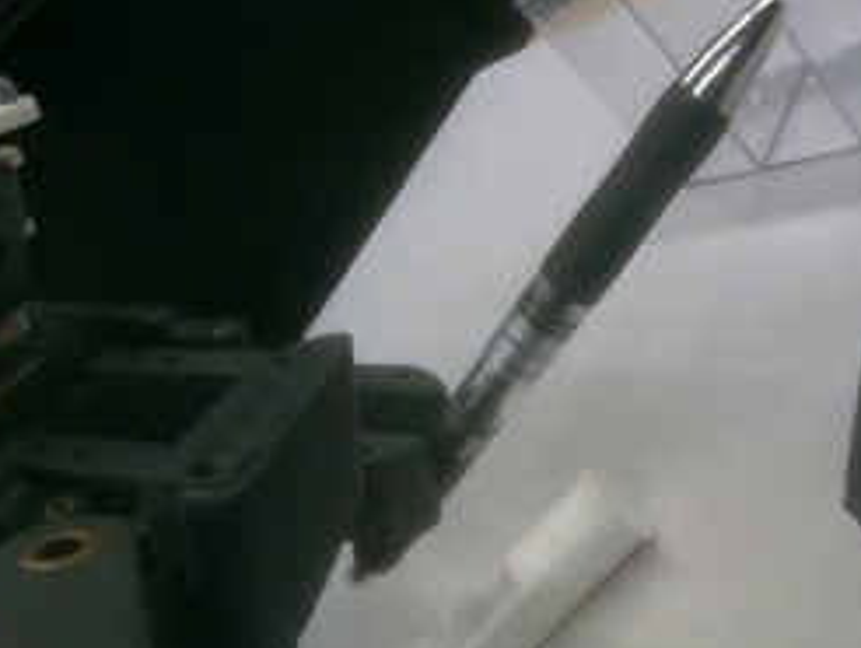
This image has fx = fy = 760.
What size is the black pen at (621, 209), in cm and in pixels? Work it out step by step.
True size ~ 10.0 cm
Endpoints: (442, 449), (778, 0)
Apparent size = sqrt((778 - 442)**2 + (449 - 0)**2) = 561 px
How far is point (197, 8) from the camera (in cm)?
119.9
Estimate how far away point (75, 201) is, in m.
1.106
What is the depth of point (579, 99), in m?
0.449
